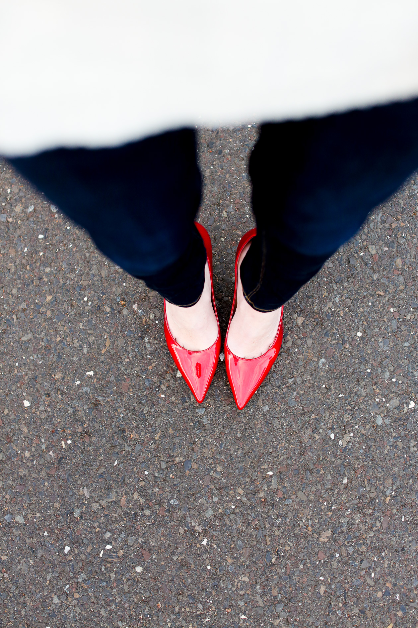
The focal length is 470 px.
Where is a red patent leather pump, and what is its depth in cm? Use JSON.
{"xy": [197, 360], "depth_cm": 63.0}
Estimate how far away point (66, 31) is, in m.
0.250
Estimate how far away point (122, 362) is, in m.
0.682
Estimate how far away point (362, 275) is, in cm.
68.6
